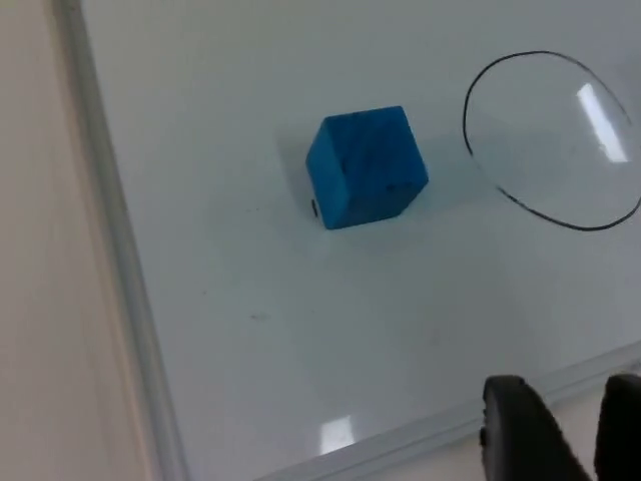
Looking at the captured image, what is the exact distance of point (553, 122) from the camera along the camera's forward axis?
452 millimetres

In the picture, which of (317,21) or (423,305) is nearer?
(423,305)

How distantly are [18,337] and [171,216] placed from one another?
10.0cm

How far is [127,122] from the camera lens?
0.367 meters

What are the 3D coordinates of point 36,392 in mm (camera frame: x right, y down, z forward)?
(-140, 69, 302)

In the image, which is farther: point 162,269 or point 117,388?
point 162,269

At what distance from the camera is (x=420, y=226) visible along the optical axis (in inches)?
15.46

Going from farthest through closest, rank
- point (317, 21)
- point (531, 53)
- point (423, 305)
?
point (531, 53)
point (317, 21)
point (423, 305)

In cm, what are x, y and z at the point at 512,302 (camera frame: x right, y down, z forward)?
(11.9, 3.2, 39.0)

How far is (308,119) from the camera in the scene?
400mm

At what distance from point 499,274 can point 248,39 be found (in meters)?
0.225

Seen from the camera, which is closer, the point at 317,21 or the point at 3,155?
the point at 3,155

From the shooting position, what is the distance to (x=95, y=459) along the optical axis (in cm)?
29.8

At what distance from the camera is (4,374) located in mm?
301

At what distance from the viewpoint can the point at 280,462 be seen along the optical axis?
319mm

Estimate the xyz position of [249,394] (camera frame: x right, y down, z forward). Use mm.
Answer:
(-40, 76, 327)

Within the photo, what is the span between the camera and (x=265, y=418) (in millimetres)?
325

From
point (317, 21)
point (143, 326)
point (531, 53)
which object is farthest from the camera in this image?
point (531, 53)

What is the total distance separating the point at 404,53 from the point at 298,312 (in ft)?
0.687

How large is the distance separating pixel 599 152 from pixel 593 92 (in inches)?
2.11

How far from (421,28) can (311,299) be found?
0.227m

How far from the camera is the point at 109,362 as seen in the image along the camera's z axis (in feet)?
1.035

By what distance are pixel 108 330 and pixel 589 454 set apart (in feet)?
0.934
